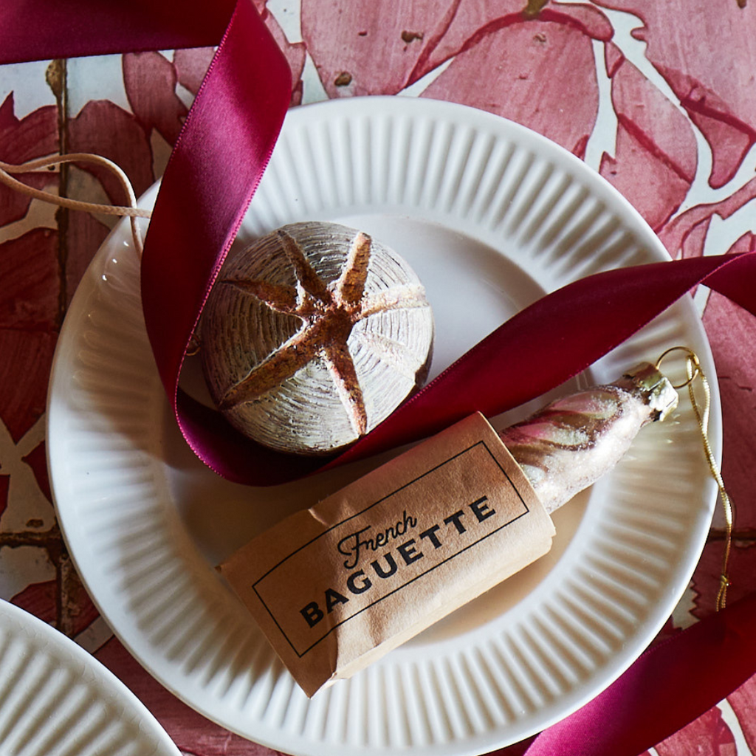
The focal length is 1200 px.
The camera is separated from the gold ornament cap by 32.8 centimetres.
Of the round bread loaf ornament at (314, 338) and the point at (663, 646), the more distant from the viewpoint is the point at (663, 646).
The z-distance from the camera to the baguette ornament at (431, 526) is 31.7 centimetres.
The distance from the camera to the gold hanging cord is 33.6 centimetres.
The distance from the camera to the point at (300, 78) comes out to 37.1 centimetres.
